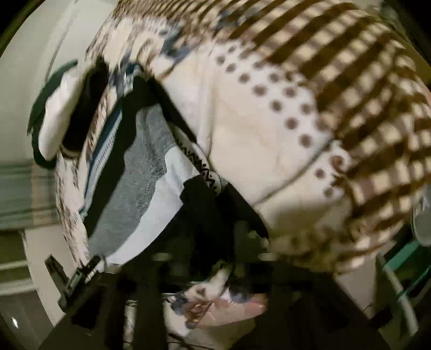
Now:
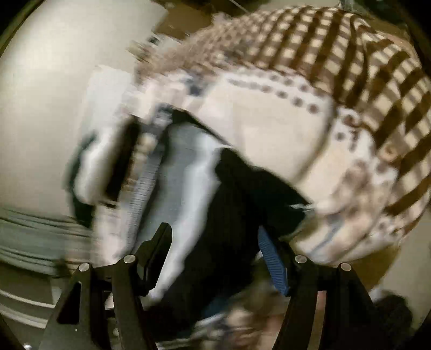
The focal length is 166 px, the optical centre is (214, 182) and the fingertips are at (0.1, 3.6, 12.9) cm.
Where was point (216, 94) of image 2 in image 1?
[193, 65]
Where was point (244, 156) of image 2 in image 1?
[208, 160]
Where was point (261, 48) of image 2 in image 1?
[271, 26]
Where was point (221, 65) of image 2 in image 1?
[210, 27]
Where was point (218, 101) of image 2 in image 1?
[193, 75]
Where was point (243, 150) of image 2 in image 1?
[208, 153]
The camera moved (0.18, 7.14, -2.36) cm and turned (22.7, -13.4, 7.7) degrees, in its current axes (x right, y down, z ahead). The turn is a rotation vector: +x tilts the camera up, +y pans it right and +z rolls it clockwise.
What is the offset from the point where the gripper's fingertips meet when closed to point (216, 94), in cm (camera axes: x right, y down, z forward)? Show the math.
Same point in image 1: (193, 65)
Lens distortion: too large to triangulate
Depth by eye ~ 23.2 cm
Right of the camera ~ 0.4 cm
Down from the camera ~ -13.6 cm
Offset = (right, down, depth) - fingertips = (0.4, -13.6, 23.2) - (0.1, 3.6, 12.9) = (0.3, -17.2, 10.3) cm
Between the fingers? no
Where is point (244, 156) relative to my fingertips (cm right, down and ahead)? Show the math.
Same point in image 1: (208, 160)
Lens distortion: small
With the camera's turn undone = (208, 160) rotated by (-22.7, 13.4, -7.7) degrees = (250, 226)
Shift in y = 226 - 156 = 70 px
Pixels from centre = 226 - 182 = 44 px
Depth = (focal length * move down - pixels from centre * move ahead) / shift = (166 * 7.14 - 44 * (-2.36)) / 70 = (1185.24 - (-103.84)) / 70 = 1289.08 / 70 = 18.4 cm
Right of the camera = (x - centre x) * depth / focal length = (244 - 214) * 18.4 / 166 = 3.3 cm
Down from the camera = (y - centre y) * depth / focal length = (156 - 182) * 18.4 / 166 = -2.9 cm
Offset = (right, down, depth) - fingertips = (3.3, -2.9, 18.4) - (0.1, 3.6, 12.9) = (3.2, -6.5, 5.5) cm
Between the fingers? no
